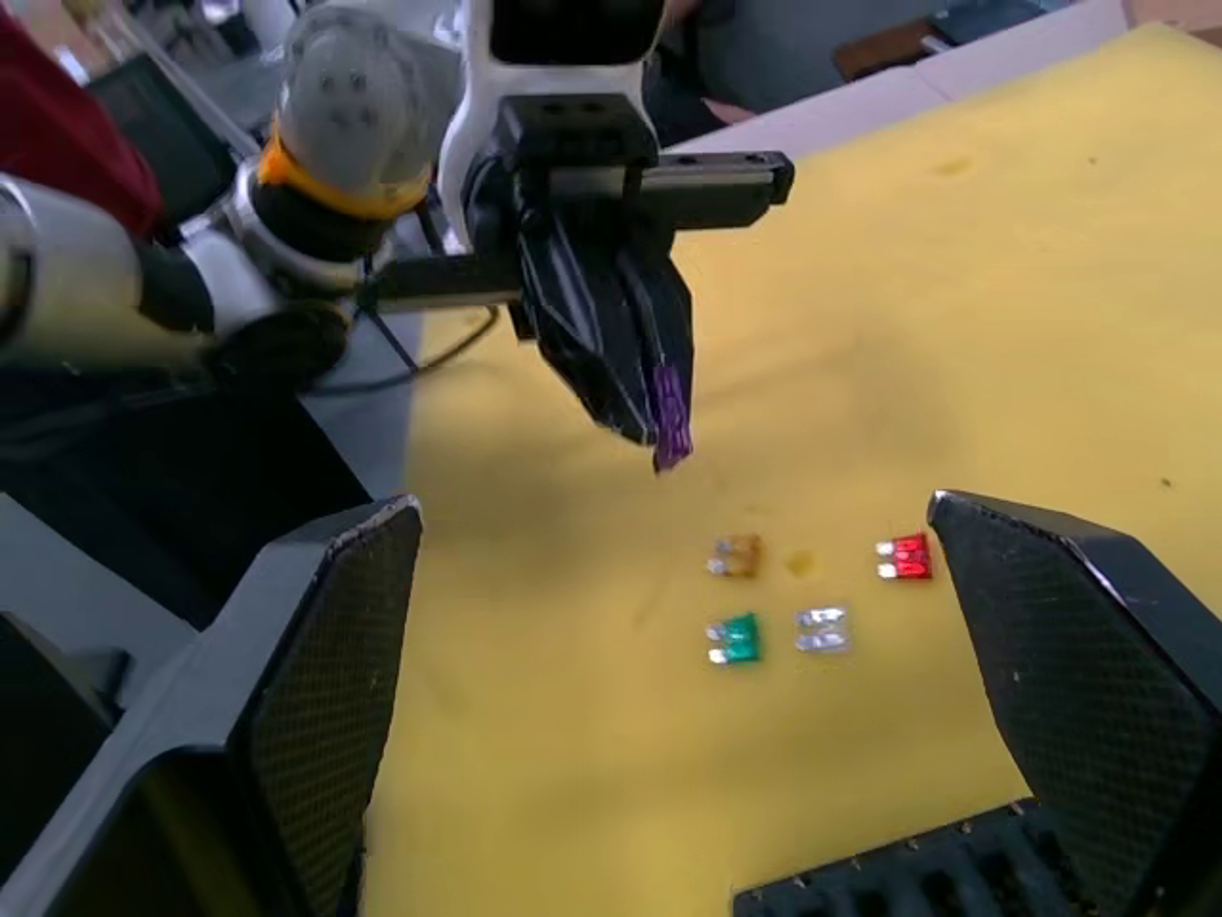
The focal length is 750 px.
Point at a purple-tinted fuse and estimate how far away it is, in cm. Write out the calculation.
Location: (673, 447)
Endpoints: (673, 367), (673, 467)
Span in pixels = 467 - 367 = 100 px
Physical span ≈ 2.0 cm
Distance from the camera = focal length * physical span / span in pixels = 750 * 2.0 / 100 = 15.0 cm
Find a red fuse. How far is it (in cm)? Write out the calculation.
Location: (905, 553)
Endpoints: (879, 555), (928, 555)
Span in pixels = 928 - 879 = 49 px
Physical span ≈ 1.8 cm
Distance from the camera = focal length * physical span / span in pixels = 750 * 1.8 / 49 = 27.6 cm
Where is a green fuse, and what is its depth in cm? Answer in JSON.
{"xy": [736, 639], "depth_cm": 27.8}
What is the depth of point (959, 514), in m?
0.097
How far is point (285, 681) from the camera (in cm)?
6.3
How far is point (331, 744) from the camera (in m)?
0.071
